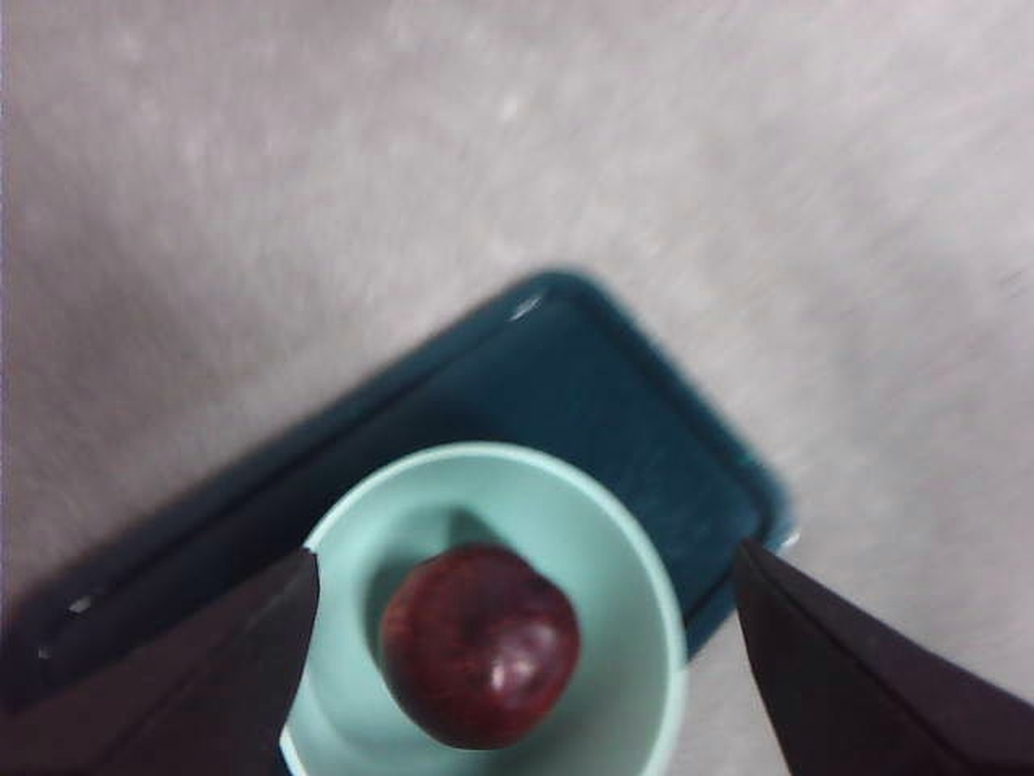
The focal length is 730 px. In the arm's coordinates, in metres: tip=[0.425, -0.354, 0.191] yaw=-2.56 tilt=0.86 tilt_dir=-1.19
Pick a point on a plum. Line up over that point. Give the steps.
Plum: pixel (480, 644)
Spot straight below the gripper: (452, 654)
Offset right in the picture ~ 0.008 m
Offset up in the picture ~ 0.003 m
Picture right, in the arm's axes = (cos(yaw), sin(yaw)) = (cos(-2.56), sin(-2.56)) = (-0.836, -0.549)
Picture up, in the arm's axes = (-sin(yaw), cos(yaw)) = (0.549, -0.836)
Move = offset right * picture right + offset up * picture up = 0.008 * (-0.836, -0.549) + 0.003 * (0.549, -0.836) = (-0.005, -0.007) m
Goal = tip + move = (0.425, -0.354) + (-0.005, -0.007) = (0.420, -0.361) m
Length of the move = sqrt((-0.005)**2 + (-0.007)**2) = 0.009 m
Already lined up (within 0.02 m)? 0.009 < 0.02, so yes
